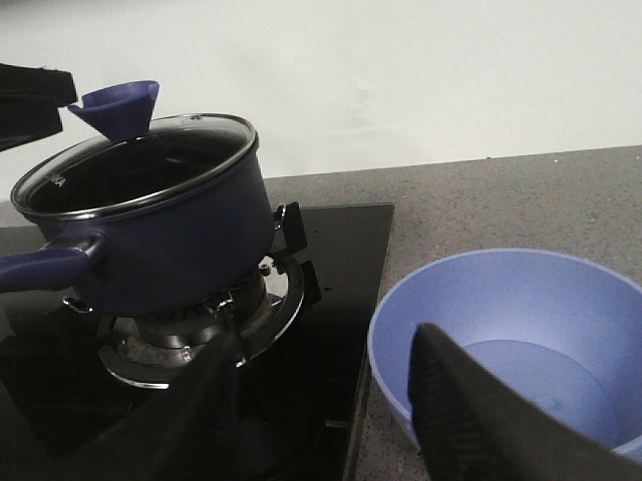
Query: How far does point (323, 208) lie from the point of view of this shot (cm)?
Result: 55.1 cm
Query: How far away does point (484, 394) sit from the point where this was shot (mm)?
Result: 82 mm
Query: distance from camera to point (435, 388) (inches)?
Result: 3.8 in
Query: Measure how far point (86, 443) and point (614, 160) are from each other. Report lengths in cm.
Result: 54.9 cm
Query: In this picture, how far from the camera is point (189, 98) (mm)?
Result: 614 mm
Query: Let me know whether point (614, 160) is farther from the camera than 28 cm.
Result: yes
